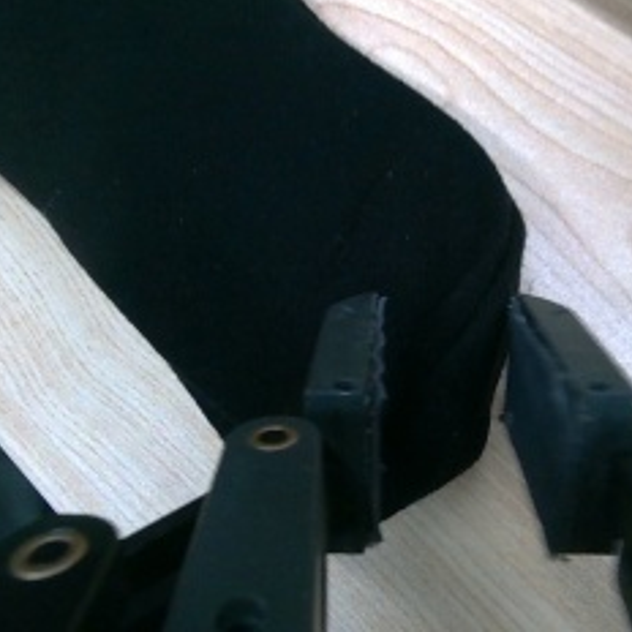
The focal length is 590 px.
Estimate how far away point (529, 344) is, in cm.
8.3
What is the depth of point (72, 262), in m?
0.143
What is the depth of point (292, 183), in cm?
12.7
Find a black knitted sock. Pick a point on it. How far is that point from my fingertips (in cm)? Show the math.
Where the fingertips would meet: at (440, 339), depth: about 11.2 cm
Black knitted sock: at (257, 186), depth: about 12.8 cm
Ahead = object depth - fingertip depth = 12.8 - 11.2 = 1.6 cm
Right of the fingertips: about -3.8 cm
Down from the fingertips: about -3.2 cm
Straight-line distance = sqrt(ahead^2 + right^2 + down^2) = sqrt(1.6^2 + (-3.8)^2 + (-3.2)^2) = 5.2 cm
